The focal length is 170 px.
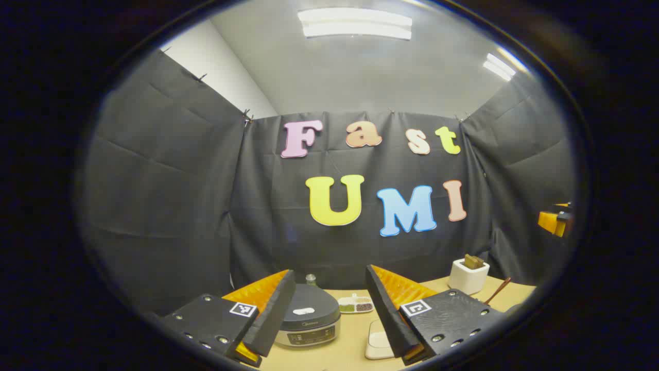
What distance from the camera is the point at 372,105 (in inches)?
101.31

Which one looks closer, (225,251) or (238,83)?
(225,251)

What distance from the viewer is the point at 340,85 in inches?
84.89

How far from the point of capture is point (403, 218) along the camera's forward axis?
883mm

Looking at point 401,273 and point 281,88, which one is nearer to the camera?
point 401,273

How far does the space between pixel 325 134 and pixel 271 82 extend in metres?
1.989

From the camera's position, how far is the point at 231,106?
1.042m

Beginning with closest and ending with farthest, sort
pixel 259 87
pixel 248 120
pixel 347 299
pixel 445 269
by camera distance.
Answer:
pixel 347 299 < pixel 445 269 < pixel 248 120 < pixel 259 87

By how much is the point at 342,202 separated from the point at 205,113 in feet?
3.821

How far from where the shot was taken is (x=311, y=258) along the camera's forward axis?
85.9 cm

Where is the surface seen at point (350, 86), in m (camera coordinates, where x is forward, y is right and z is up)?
(2.178, 0.335, 1.824)

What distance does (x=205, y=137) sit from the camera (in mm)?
806

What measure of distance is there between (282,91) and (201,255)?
285.7 cm

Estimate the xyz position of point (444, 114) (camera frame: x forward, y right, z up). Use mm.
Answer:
(2350, 2254, 1621)

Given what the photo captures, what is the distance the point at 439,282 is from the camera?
23.96 inches

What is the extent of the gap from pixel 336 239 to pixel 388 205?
0.376 metres

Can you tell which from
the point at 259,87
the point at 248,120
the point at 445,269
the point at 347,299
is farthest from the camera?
the point at 259,87

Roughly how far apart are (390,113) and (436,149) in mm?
506

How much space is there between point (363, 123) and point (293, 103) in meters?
2.153

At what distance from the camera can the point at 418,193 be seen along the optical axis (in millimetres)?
917

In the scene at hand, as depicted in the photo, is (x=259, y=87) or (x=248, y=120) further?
(x=259, y=87)

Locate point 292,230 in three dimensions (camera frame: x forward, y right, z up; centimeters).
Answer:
(91.7, -22.3, -29.0)

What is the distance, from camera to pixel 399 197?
0.924m
